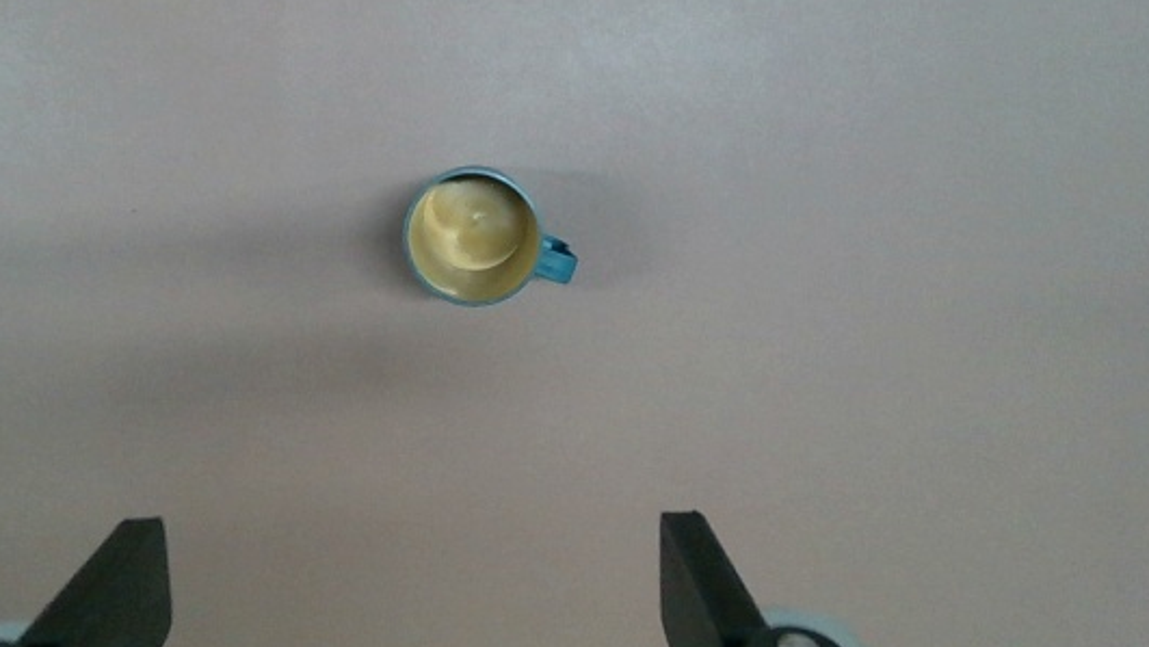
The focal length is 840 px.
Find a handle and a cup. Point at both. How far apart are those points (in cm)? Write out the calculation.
Handle: at (557, 267), depth ≈ 56.7 cm
Cup: at (479, 245), depth ≈ 59.5 cm
Gap in the image plane ≈ 5.4 cm
Depth gap = 59.5 − 56.7 = 2.8 cm
Total distance = √(gap in the image plane² + depth gap²) = √(5.4² + 2.8²) = 6.1 cm
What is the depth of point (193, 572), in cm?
63.8
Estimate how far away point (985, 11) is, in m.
0.563
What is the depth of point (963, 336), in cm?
59.4
